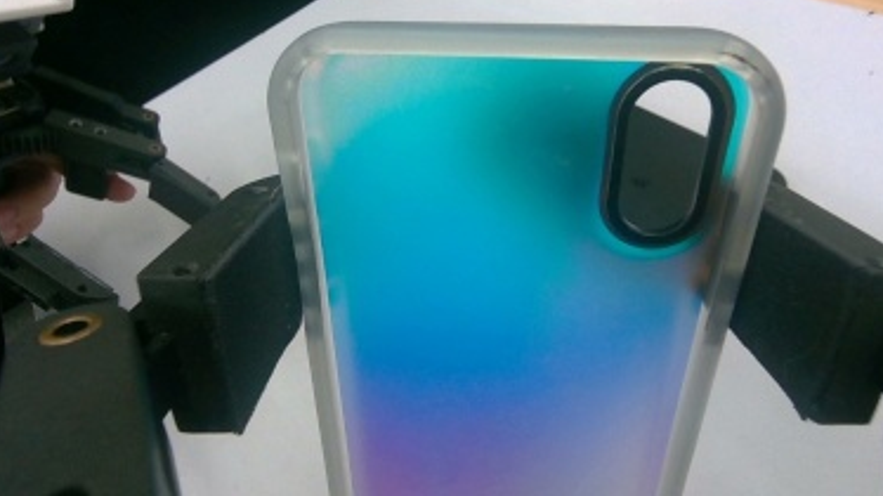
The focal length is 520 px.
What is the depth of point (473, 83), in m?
0.075
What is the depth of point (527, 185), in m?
0.081
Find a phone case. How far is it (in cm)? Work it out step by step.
Position in the image: (513, 329)
Edges: (298, 259), (744, 259)
Span in the image = 744 - 298 = 446 px
Actual span: about 7.5 cm
Distance = focal length * actual span / span in the image = 520 * 7.5 / 446 = 8.7 cm
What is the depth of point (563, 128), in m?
0.077
